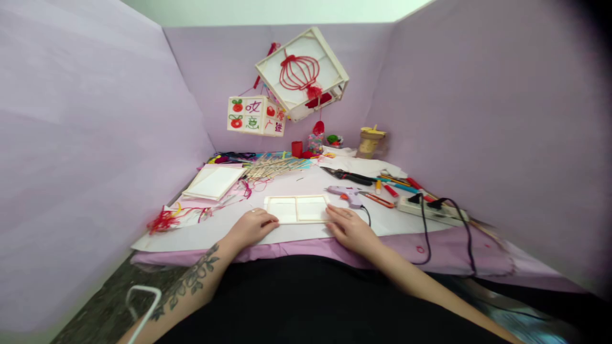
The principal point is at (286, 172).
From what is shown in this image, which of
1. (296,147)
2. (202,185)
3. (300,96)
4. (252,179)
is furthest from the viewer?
(296,147)

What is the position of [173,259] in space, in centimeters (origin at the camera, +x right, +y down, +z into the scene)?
(-24.0, 24.6, 32.0)

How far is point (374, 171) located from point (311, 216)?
1.185 ft

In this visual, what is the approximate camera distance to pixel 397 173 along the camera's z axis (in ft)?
1.759

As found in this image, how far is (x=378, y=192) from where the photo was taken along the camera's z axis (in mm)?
475

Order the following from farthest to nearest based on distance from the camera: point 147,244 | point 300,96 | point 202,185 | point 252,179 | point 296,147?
1. point 296,147
2. point 252,179
3. point 202,185
4. point 300,96
5. point 147,244

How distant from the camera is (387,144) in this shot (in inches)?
23.57

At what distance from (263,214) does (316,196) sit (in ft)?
0.620

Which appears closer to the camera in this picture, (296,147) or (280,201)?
(280,201)

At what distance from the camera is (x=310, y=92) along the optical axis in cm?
42.3

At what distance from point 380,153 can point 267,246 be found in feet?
1.984

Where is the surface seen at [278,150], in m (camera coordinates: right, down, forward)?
(-0.041, -0.154, 0.814)

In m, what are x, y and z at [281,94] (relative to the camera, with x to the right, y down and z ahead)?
(-0.013, -0.305, 0.443)

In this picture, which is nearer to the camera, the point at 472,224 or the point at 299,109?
the point at 472,224

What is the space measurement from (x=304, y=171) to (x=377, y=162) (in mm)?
288

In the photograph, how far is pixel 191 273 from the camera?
0.265m

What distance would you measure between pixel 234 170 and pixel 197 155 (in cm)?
20.5

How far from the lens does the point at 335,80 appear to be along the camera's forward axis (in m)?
0.407

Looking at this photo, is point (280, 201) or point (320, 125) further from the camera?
point (320, 125)

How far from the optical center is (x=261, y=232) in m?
0.329

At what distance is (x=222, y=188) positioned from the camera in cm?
48.2

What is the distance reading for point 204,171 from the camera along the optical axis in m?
0.578

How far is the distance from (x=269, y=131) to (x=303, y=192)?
1.010 ft
